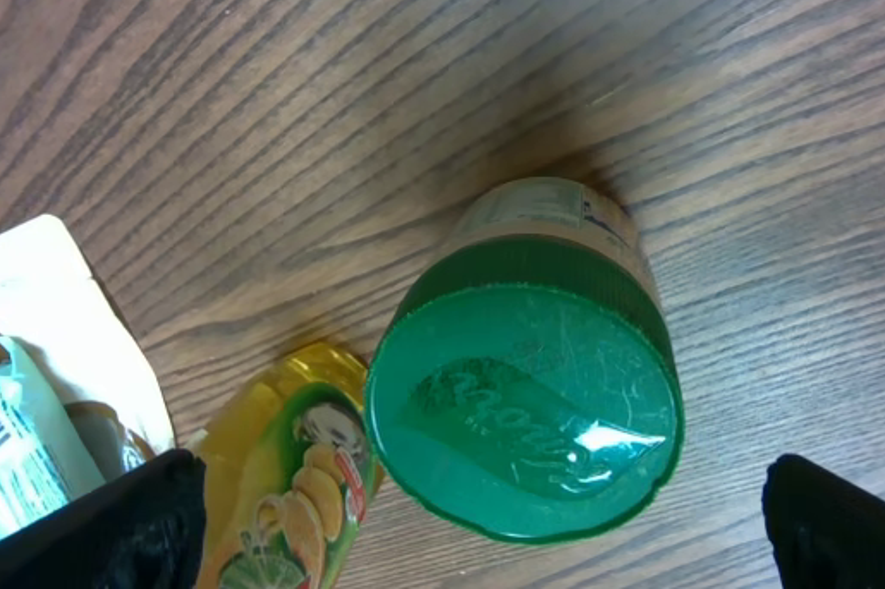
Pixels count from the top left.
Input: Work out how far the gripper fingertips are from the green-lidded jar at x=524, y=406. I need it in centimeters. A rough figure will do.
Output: 2 centimeters
